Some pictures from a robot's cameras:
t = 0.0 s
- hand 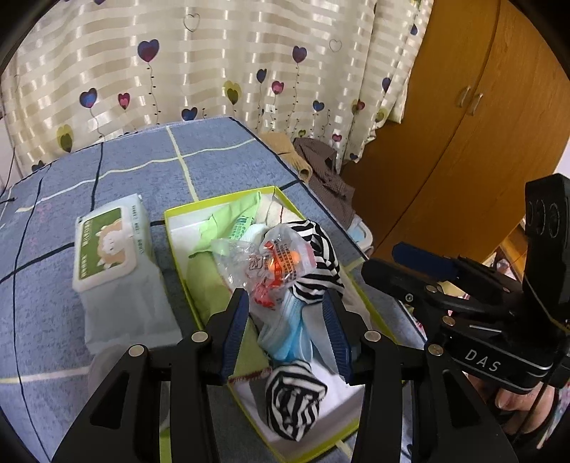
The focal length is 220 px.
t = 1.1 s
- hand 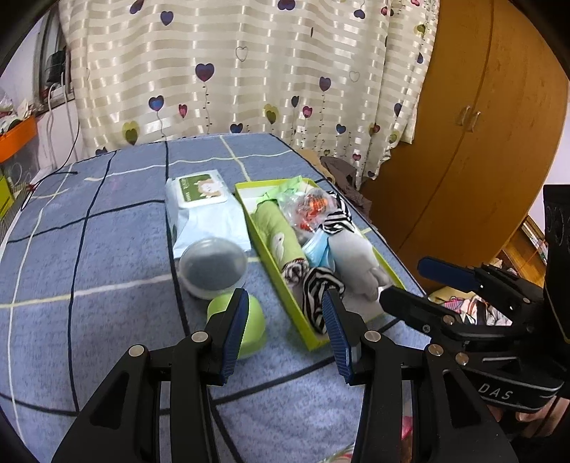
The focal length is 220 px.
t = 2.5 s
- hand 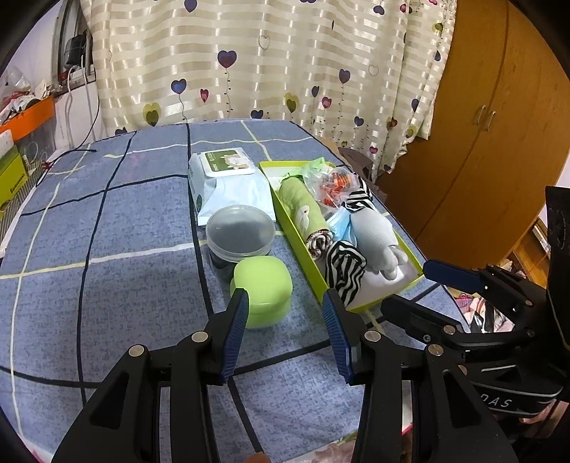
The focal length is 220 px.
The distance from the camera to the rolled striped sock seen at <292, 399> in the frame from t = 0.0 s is 13 centimeters.
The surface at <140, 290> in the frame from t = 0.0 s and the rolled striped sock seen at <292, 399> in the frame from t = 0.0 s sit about 14 centimeters from each other.
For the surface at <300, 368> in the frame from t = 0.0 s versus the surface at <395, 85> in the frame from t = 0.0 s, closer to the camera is the surface at <300, 368> in the frame from t = 0.0 s.
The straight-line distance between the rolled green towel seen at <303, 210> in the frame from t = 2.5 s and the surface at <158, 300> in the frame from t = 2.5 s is 20 centimeters.
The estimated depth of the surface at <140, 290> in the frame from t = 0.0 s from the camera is 14 centimeters.
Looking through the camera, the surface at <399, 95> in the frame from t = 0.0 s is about 65 centimeters away.
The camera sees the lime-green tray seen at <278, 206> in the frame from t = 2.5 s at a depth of 30 centimeters.
